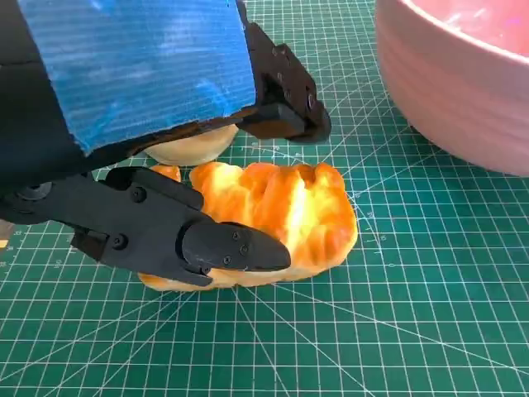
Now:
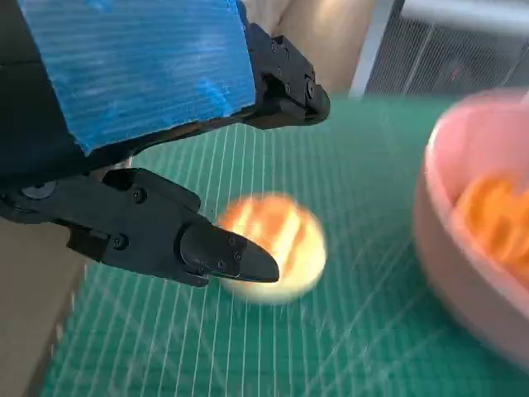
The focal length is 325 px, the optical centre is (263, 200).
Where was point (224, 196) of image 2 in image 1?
hidden
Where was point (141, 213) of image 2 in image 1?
on the gripper
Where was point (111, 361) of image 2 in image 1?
hidden
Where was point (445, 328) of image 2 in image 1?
[432, 157]
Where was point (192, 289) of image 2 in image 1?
hidden
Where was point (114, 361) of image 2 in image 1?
hidden
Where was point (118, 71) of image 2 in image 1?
on the gripper
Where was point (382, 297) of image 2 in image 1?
[364, 133]
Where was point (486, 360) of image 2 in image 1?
[474, 181]
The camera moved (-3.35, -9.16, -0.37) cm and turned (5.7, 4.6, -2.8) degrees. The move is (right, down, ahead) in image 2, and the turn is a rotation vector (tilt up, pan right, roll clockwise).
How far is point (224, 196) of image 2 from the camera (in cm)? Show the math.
In image 1: hidden, so can't triangulate
Depth ≈ 28.9 cm
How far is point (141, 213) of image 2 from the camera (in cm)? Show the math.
In image 1: it moves with the camera, so can't triangulate
Depth ≈ 8.5 cm
